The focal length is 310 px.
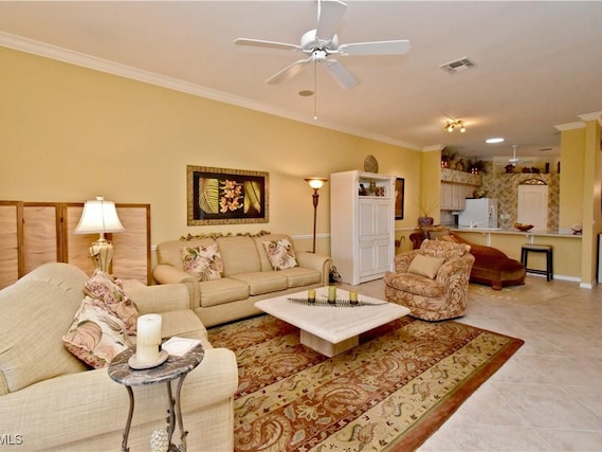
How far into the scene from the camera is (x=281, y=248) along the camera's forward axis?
14.3ft

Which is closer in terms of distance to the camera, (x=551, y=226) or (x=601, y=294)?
(x=601, y=294)

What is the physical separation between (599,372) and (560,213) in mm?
4241

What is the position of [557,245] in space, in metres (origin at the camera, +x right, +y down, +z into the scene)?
(4.70, 0.35, 5.92)

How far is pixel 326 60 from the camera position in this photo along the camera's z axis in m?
2.33

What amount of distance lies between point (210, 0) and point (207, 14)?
0.58ft

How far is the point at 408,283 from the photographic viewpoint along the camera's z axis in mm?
3736

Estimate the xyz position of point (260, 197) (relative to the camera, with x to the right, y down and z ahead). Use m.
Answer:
(-0.61, -0.43, 4.62)

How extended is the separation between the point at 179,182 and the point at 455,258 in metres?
3.47

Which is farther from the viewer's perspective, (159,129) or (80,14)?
(159,129)

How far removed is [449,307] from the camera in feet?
11.7

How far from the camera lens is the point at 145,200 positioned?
355 cm

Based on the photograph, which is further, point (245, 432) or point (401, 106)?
point (401, 106)

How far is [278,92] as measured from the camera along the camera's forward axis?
160 inches

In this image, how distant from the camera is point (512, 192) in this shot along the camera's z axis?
8427mm

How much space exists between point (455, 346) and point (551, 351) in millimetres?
814

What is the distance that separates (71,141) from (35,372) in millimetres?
2761

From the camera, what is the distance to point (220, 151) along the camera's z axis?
13.7 feet

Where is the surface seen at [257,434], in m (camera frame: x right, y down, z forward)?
(-0.25, 1.21, 1.79)

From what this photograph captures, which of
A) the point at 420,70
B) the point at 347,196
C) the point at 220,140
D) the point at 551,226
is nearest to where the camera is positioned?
the point at 420,70

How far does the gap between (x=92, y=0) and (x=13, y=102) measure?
52.1 inches

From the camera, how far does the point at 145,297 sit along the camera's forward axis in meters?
2.44

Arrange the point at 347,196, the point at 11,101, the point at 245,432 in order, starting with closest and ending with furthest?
the point at 245,432 < the point at 11,101 < the point at 347,196
